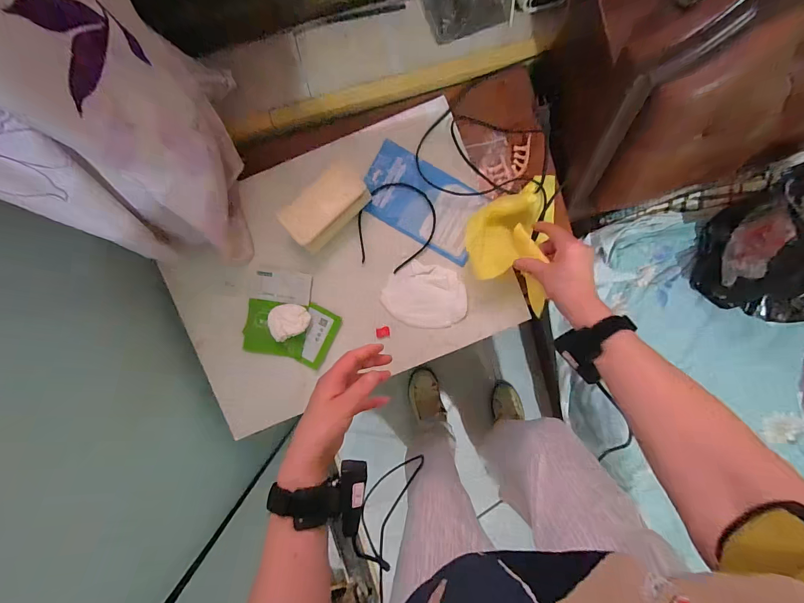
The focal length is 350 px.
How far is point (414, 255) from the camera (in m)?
0.580
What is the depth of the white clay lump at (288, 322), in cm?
57.5
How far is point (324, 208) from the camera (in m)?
0.531
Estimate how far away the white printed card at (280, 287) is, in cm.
58.7
